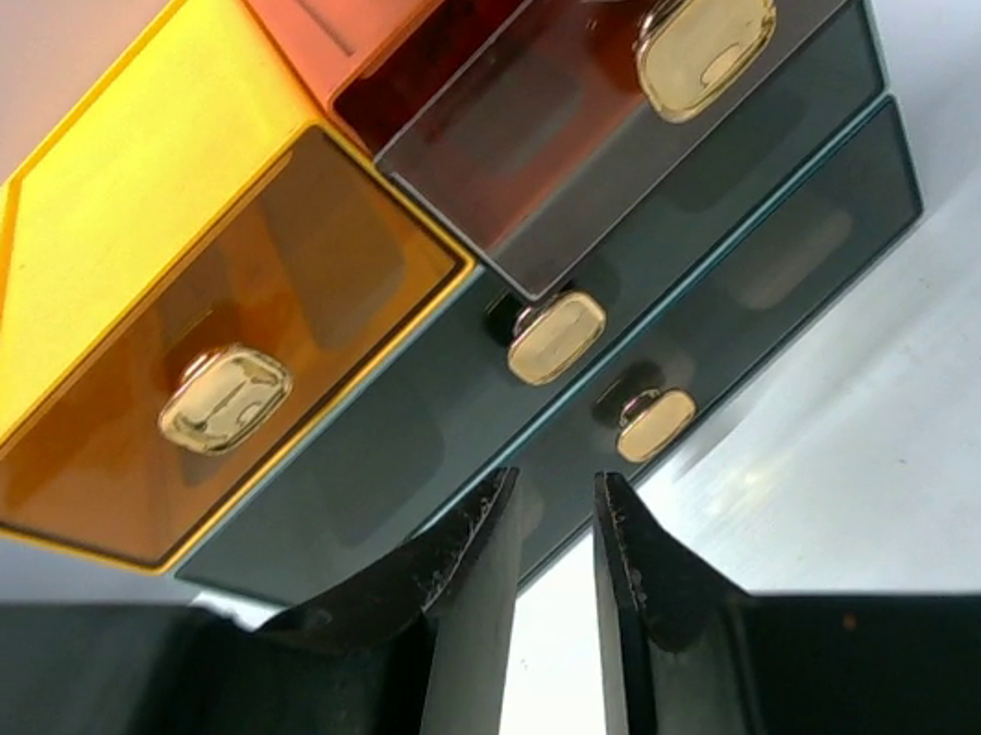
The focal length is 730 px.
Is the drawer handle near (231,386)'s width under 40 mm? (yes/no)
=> Yes
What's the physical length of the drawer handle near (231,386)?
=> About 38 mm
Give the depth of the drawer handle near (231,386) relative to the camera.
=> About 213 mm
